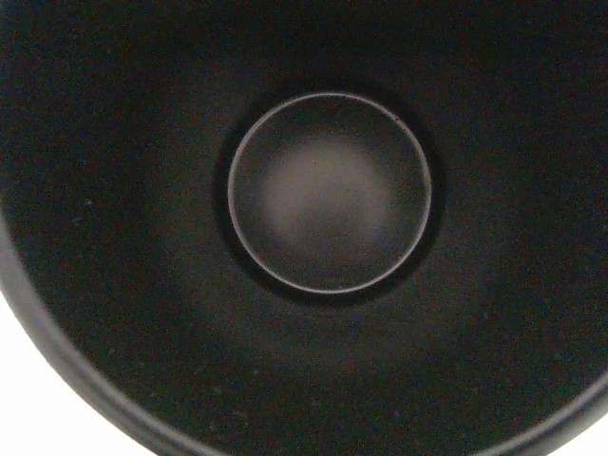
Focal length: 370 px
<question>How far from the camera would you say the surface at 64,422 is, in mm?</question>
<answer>163 millimeters</answer>
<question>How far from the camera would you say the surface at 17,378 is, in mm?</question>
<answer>162 millimeters</answer>
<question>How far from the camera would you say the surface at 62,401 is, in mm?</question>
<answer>162 millimeters</answer>
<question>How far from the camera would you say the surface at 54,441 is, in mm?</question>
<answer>163 millimeters</answer>
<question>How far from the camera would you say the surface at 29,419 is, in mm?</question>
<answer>163 millimeters</answer>
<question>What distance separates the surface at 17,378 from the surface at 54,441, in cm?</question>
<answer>3.2 centimeters</answer>
